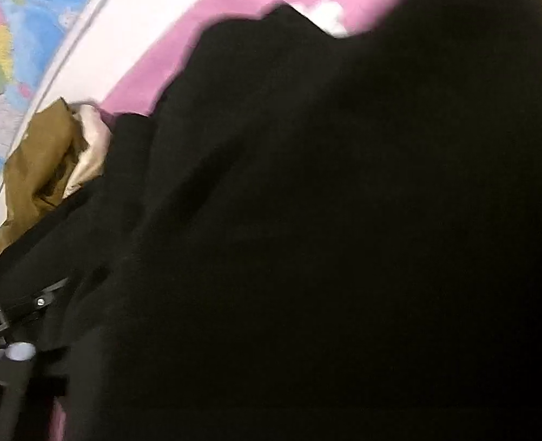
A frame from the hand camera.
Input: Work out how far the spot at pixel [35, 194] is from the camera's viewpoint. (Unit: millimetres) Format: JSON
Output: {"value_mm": 374}
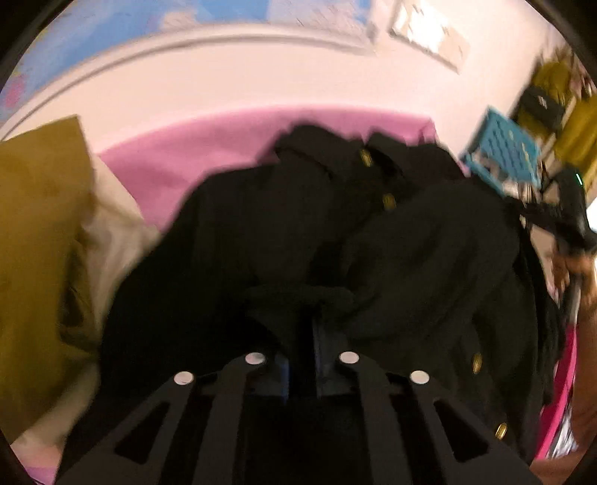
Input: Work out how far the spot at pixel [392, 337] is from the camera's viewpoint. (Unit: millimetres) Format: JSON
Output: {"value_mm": 139}
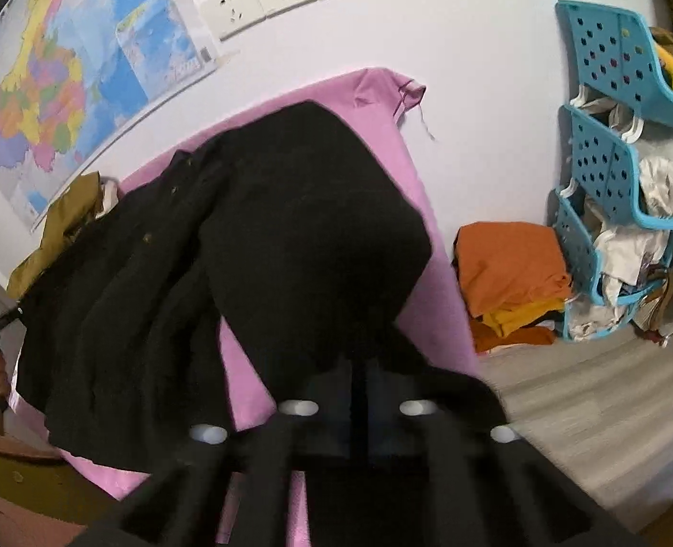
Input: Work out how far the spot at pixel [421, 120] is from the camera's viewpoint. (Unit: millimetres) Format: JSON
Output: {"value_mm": 479}
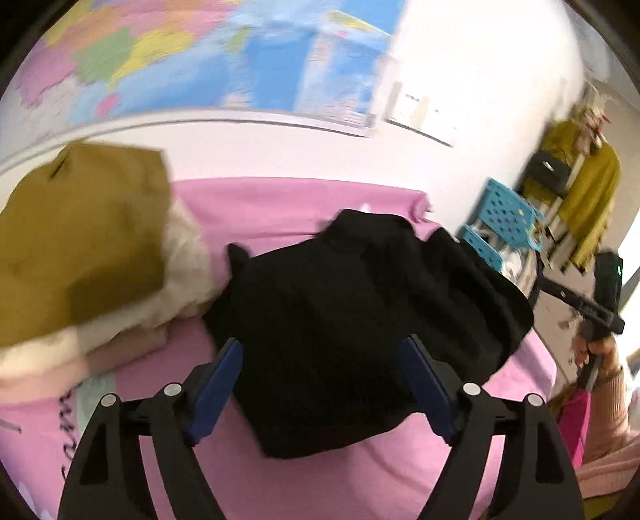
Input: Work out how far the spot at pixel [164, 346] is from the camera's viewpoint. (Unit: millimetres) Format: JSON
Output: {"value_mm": 190}
